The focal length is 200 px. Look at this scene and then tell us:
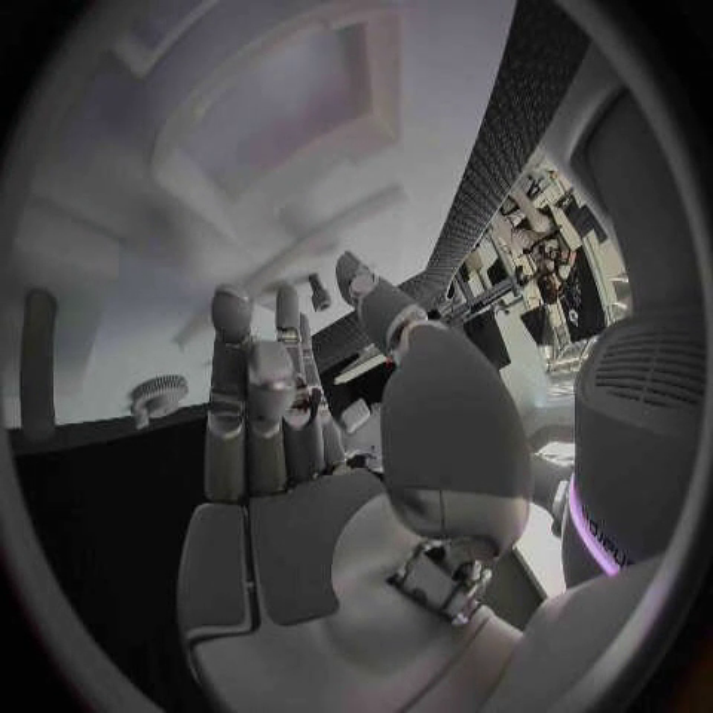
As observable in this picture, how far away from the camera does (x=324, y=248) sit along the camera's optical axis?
117 mm

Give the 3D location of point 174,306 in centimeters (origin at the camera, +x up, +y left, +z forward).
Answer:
(2.2, 10.0, 8.5)

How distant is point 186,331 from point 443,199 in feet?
0.651

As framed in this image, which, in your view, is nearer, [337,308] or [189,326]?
[189,326]

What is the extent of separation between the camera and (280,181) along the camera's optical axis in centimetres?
6.4

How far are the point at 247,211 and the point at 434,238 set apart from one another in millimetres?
170

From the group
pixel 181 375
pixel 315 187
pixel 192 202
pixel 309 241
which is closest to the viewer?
pixel 192 202

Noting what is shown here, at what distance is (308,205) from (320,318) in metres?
0.144

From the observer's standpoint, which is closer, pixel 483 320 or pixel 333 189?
pixel 333 189

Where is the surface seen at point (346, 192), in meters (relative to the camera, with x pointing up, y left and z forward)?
(0.064, 0.002, 0.085)

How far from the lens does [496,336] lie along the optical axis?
988 mm

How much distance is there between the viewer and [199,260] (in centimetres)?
7.4

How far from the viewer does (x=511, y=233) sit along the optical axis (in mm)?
1849

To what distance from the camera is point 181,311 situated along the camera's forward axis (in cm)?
9.2

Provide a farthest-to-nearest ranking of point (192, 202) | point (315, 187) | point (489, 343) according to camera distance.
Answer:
point (489, 343) > point (315, 187) > point (192, 202)

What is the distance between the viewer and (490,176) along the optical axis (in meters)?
0.121

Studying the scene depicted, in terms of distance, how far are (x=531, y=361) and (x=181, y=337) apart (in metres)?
4.203

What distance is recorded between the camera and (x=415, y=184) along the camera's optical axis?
98 mm

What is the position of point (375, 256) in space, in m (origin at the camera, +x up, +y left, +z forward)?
(0.065, -0.019, 0.154)

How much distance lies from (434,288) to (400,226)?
0.289m

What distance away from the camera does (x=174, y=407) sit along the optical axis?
157mm

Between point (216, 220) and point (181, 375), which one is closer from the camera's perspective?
point (216, 220)

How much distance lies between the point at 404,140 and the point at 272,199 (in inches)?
2.44
